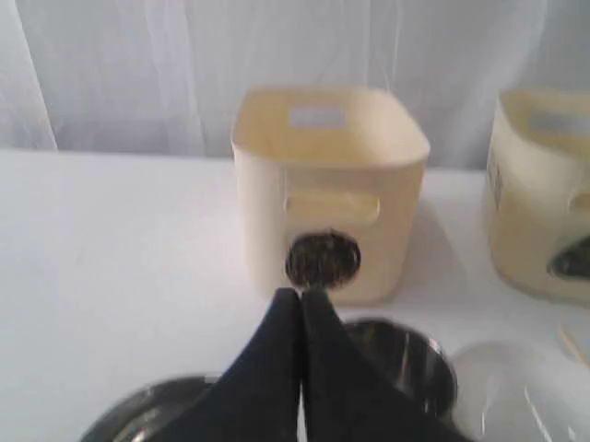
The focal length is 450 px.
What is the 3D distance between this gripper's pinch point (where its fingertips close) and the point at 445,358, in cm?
18.5

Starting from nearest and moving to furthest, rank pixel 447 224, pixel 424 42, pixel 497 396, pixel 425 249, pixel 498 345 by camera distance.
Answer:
1. pixel 497 396
2. pixel 498 345
3. pixel 425 249
4. pixel 447 224
5. pixel 424 42

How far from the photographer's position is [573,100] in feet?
1.883

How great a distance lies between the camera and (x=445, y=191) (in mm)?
708

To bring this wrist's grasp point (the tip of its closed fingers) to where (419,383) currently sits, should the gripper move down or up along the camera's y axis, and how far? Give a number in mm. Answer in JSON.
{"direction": "down", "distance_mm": 83}

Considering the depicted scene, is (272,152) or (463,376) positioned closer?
(463,376)

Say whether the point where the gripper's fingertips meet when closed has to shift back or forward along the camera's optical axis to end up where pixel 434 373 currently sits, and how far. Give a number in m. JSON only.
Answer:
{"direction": "forward", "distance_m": 0.157}

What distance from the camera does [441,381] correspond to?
271mm

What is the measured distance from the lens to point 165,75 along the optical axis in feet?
2.377

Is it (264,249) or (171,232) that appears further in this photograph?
(171,232)

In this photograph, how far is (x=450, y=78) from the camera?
0.704m

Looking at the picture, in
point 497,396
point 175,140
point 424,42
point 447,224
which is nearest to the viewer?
point 497,396

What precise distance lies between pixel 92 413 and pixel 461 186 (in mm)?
607

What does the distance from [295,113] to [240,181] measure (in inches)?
9.17

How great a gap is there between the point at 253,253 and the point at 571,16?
578 mm

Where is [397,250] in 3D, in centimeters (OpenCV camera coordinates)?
(9.1, 4.4, 39.5)

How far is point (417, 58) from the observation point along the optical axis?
693 mm

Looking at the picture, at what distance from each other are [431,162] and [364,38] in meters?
0.235

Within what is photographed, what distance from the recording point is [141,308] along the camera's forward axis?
419 mm

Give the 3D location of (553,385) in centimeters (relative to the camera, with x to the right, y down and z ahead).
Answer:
(20.2, 14.4, 35.6)

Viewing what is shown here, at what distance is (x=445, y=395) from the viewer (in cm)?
26.3

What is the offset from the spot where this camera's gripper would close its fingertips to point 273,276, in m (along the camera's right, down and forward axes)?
(-0.020, 0.037, 0.291)

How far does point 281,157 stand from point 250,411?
52.8 centimetres

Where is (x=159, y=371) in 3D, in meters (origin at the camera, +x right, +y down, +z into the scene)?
(-0.102, 0.132, 0.351)

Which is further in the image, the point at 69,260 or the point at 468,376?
the point at 69,260

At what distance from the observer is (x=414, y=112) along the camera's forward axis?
73.2cm

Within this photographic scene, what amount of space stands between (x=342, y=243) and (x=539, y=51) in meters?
0.506
